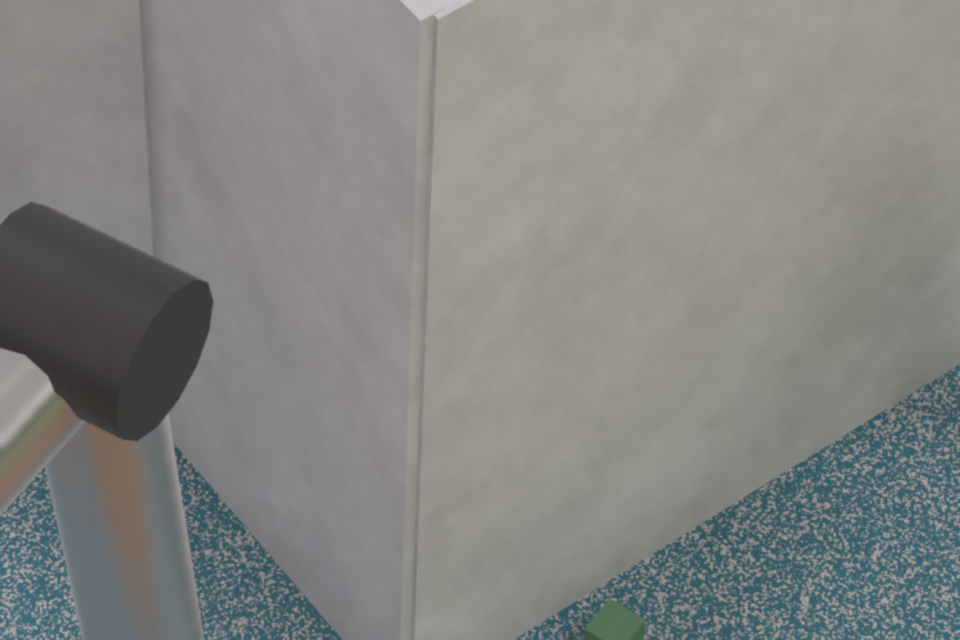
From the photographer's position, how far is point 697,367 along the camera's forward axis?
213.8cm

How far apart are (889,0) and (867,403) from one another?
0.399 meters

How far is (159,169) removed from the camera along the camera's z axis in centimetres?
210.2

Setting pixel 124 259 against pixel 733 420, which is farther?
pixel 733 420

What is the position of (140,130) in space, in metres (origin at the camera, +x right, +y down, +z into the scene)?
(-0.191, -0.106, 2.080)

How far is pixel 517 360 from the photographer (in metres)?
1.998

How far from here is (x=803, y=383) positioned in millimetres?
2242

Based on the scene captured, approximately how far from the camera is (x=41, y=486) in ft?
7.494

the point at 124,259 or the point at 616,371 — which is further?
the point at 616,371

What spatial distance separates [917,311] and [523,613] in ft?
1.014

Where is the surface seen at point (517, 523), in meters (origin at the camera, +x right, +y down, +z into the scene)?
(0.022, 0.117, 2.127)

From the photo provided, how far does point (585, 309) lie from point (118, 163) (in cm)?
29.3

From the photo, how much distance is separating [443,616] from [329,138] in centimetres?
37.9

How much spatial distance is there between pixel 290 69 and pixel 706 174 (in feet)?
0.818

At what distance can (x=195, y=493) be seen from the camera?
2.285 m

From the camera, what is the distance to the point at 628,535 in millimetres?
2230

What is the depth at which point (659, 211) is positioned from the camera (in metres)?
1.986

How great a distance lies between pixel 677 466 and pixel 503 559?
132 mm

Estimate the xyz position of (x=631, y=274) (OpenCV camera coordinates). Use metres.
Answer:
(0.082, -0.025, 2.014)

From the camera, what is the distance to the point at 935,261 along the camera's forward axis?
2.244 meters

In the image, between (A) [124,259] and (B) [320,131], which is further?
(B) [320,131]

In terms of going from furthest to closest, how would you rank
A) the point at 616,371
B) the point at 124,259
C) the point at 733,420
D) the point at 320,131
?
the point at 733,420
the point at 616,371
the point at 320,131
the point at 124,259

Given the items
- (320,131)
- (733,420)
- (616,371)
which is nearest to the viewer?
(320,131)
